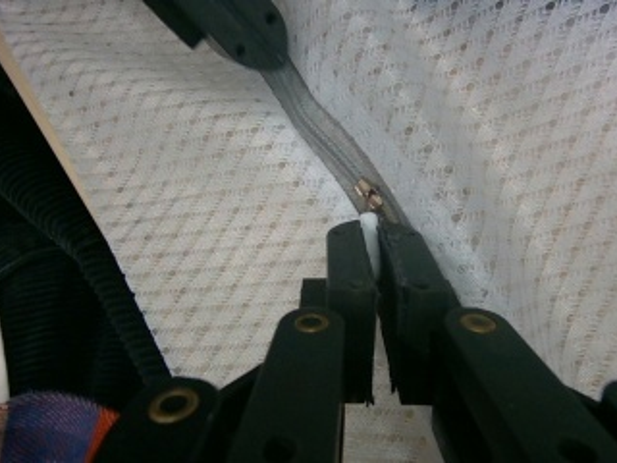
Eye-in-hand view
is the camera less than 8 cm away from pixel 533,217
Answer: no
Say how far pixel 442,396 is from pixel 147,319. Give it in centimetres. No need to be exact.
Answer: approx. 10 cm
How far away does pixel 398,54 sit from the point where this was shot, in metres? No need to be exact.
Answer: approx. 0.12 m
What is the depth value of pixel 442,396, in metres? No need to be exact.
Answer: approx. 0.07 m
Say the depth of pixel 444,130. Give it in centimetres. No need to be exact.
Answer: approx. 12 cm
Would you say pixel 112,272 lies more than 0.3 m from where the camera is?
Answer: no
